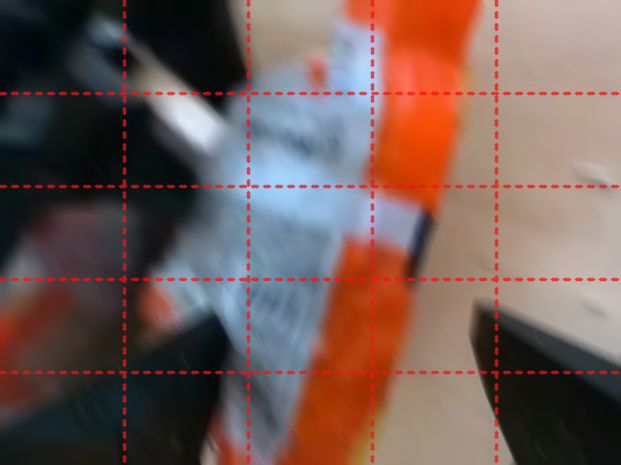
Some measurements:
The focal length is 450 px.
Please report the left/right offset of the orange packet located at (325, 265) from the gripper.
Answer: Should be 0.008 metres left.
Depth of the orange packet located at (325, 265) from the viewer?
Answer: The depth is 0.083 metres.
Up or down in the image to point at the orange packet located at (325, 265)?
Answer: Move the hand up.
